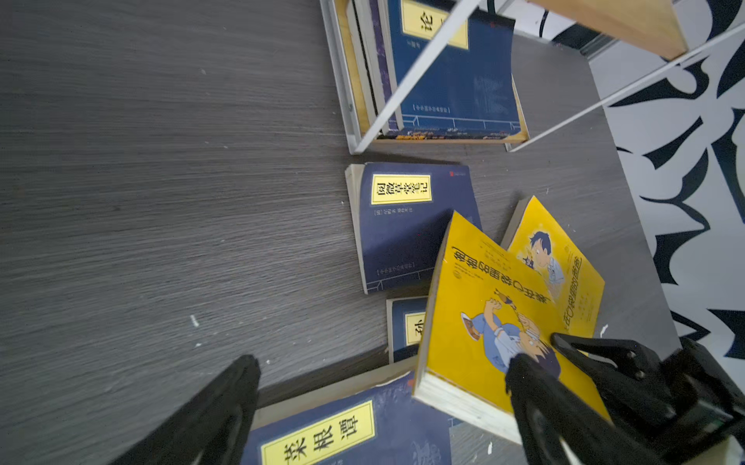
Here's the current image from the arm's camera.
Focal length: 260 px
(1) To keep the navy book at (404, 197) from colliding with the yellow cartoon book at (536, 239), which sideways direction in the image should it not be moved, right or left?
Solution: Right
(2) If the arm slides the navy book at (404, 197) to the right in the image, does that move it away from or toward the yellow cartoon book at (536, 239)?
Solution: Toward
